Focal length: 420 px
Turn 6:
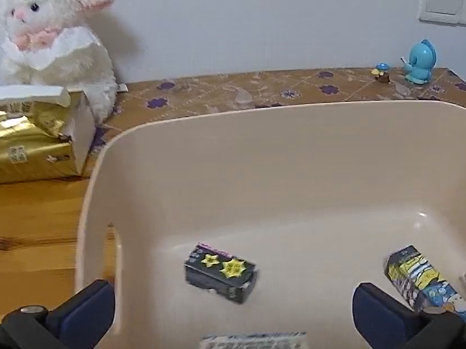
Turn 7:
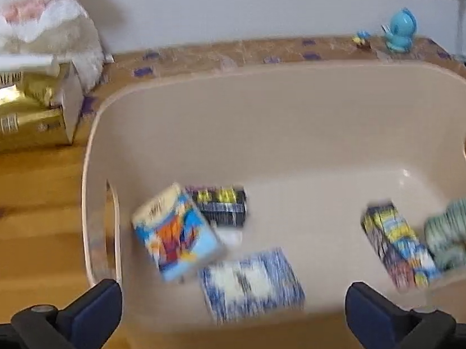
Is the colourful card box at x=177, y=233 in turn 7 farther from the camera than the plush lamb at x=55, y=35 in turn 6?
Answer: No.
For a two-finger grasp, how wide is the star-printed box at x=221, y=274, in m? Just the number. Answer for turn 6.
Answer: 0.030
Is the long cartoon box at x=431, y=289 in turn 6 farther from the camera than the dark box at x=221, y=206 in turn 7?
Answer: No.
